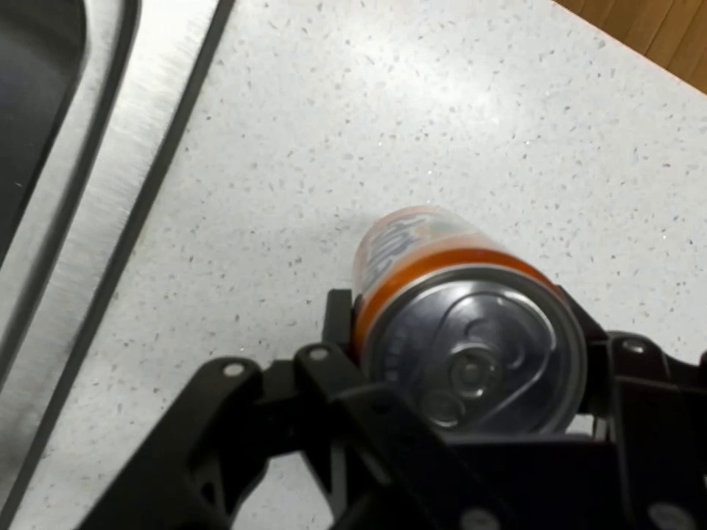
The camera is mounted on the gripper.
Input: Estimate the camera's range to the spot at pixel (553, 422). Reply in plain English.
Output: Roughly 13.5 cm from the viewpoint.
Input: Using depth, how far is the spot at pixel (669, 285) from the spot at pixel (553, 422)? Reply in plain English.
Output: Roughly 22.5 cm in a straight line.
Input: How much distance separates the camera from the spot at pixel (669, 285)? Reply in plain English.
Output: It's 31.5 cm away.
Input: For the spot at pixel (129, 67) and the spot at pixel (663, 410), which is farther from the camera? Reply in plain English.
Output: It would be the spot at pixel (129, 67).
